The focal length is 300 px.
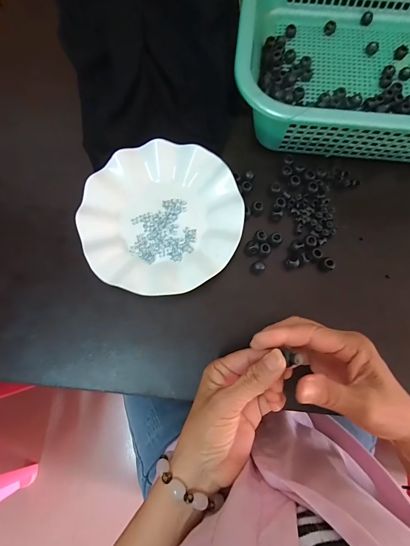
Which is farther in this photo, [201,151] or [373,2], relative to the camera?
[373,2]

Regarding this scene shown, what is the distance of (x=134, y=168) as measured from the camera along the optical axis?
365mm

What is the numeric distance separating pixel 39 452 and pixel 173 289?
989 mm

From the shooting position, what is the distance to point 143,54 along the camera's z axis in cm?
32.0

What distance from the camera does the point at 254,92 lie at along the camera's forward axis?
28.8 cm

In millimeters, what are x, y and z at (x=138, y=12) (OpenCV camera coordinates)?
(-67, -264, 302)

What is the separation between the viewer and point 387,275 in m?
0.345

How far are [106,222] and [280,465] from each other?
308 mm

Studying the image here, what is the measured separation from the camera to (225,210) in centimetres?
35.1

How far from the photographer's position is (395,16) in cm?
41.4

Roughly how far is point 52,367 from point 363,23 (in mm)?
608

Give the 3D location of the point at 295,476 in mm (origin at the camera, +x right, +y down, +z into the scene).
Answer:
(76, 172, 251)

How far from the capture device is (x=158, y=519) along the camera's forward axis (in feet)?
0.776

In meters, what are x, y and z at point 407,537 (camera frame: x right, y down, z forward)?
(0.129, 0.169, 0.190)

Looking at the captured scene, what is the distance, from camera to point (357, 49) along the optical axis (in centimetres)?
41.6

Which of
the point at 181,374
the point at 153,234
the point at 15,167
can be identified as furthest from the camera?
the point at 15,167

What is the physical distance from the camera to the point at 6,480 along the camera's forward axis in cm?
88.1

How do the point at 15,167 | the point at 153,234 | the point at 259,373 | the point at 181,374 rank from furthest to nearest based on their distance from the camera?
1. the point at 15,167
2. the point at 153,234
3. the point at 181,374
4. the point at 259,373

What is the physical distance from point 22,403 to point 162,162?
946 millimetres

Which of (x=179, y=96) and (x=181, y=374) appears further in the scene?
(x=179, y=96)

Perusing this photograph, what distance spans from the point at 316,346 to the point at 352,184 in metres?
0.228

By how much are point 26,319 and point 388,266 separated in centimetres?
42.3
